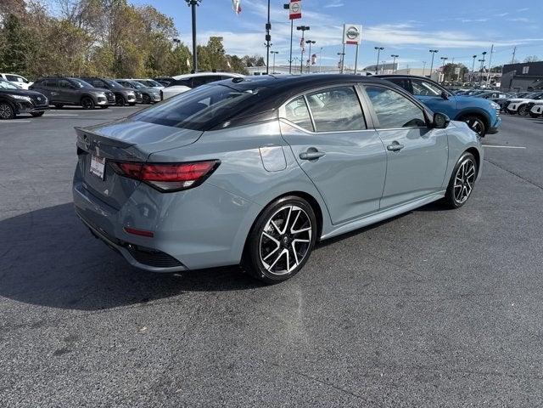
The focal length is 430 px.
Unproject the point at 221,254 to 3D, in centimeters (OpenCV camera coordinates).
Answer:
(-36, 36, 312)

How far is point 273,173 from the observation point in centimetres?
320

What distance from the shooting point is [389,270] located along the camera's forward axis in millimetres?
3859

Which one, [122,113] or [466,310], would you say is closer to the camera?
[466,310]

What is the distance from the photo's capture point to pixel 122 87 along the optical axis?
2716 cm

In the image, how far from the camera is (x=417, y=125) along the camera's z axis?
459 cm

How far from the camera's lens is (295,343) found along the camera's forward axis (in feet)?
9.16

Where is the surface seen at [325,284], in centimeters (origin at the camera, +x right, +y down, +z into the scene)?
(45, 66, 360)

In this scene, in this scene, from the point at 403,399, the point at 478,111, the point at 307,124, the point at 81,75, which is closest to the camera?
the point at 403,399

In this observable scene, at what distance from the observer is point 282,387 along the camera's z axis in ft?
7.89

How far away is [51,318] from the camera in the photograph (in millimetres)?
3012

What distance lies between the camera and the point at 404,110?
4523 mm

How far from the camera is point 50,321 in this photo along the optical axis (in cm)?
297

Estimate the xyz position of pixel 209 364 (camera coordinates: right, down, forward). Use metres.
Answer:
(-0.37, 0.96, 2.60)

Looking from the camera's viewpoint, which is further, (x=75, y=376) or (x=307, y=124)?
(x=307, y=124)

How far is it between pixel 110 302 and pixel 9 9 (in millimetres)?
45020

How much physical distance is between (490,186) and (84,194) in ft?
20.3

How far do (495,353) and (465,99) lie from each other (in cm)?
1027

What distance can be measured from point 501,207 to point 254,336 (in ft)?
14.6

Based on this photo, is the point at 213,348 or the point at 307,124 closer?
the point at 213,348

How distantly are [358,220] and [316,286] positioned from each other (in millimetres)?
840

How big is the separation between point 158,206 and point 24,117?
17.4 m

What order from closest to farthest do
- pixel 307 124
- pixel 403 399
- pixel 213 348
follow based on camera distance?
pixel 403 399
pixel 213 348
pixel 307 124
